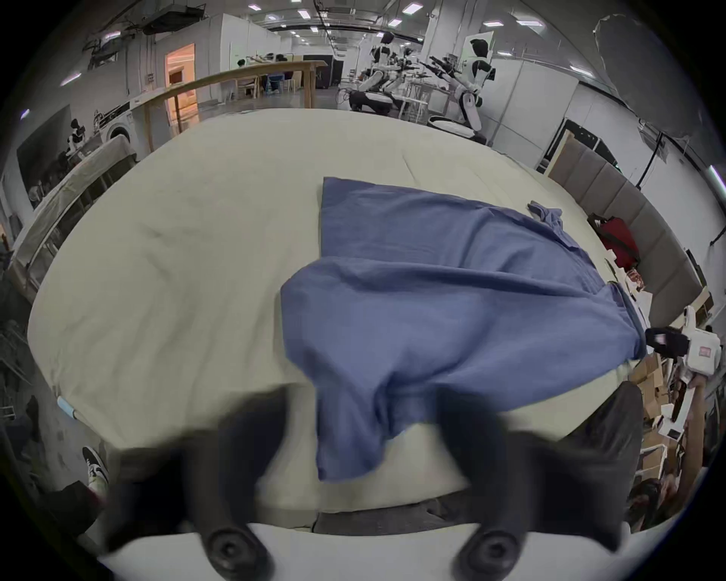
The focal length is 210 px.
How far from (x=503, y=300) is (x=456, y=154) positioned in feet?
1.867

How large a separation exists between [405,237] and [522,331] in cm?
16.3

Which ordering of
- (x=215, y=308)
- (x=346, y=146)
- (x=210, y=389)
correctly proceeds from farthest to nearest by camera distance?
(x=346, y=146) > (x=215, y=308) > (x=210, y=389)

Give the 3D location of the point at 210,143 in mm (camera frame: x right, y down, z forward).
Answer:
(-431, -417, 407)

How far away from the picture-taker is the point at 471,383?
0.464 feet

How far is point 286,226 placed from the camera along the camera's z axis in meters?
0.221

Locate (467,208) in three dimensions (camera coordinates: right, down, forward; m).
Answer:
(0.162, -0.128, 0.295)

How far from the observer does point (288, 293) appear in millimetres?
166

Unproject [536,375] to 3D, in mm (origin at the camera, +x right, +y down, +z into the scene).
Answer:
(165, 80, 151)

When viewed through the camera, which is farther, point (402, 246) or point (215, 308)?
point (402, 246)

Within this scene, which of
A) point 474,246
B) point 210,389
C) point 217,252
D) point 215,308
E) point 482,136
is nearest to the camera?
point 210,389

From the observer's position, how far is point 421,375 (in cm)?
14.0

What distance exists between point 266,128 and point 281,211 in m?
0.499

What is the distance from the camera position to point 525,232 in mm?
297

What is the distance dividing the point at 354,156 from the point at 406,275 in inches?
12.31

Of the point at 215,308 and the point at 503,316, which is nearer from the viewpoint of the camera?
the point at 215,308

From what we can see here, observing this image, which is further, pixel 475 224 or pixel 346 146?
pixel 346 146

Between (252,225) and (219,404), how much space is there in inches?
7.29

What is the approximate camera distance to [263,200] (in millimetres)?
247

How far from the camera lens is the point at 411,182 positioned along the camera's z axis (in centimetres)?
33.2

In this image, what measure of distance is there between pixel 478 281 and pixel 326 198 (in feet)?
0.676

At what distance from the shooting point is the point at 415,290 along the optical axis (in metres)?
0.188

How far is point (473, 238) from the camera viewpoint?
0.839ft
